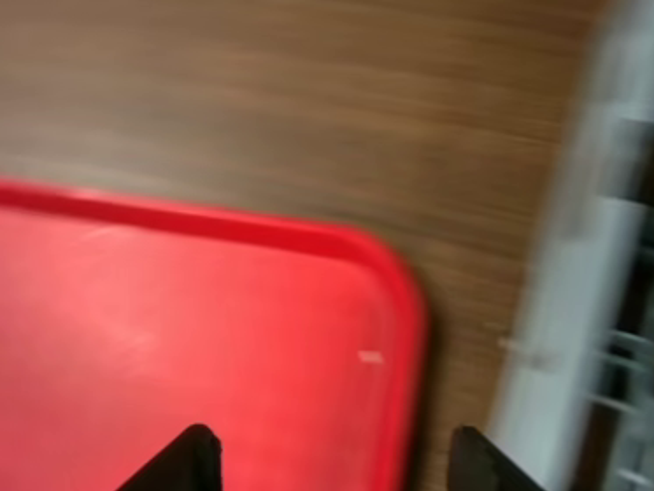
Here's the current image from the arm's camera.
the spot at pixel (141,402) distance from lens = 29.6 cm
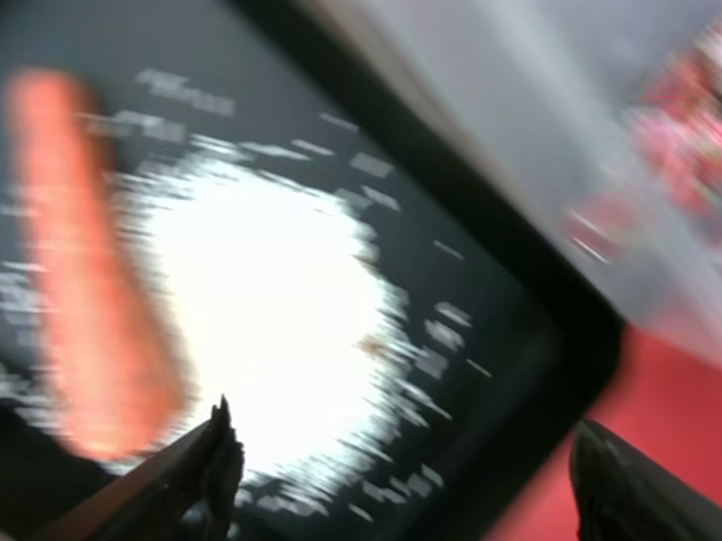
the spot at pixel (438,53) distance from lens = 19.4 cm
